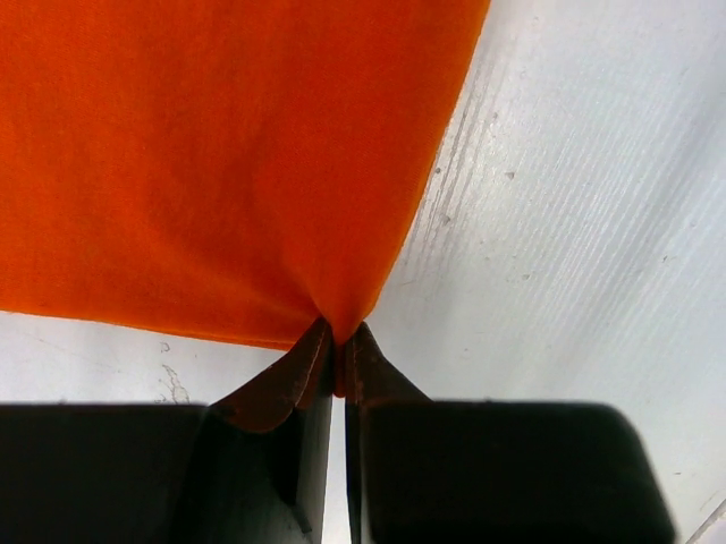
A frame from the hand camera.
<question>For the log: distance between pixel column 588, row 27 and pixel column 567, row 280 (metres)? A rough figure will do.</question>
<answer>0.08 m</answer>
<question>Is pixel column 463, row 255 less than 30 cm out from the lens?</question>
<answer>yep</answer>
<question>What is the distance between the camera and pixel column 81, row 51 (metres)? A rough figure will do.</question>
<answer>0.12 m</answer>
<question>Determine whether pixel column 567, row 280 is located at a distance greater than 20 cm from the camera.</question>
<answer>nope</answer>
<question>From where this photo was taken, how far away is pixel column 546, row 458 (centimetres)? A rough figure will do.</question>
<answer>3 cm</answer>
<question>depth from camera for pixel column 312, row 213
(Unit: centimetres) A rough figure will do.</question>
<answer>14 cm</answer>
